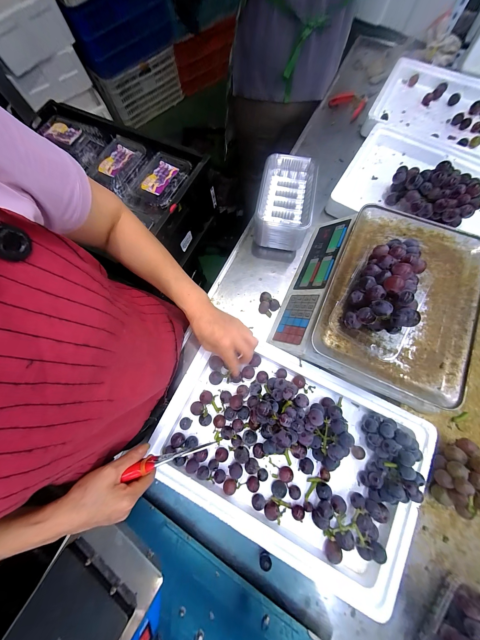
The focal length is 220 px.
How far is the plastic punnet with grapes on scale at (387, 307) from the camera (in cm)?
33.9
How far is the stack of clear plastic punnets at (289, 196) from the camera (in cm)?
51.0
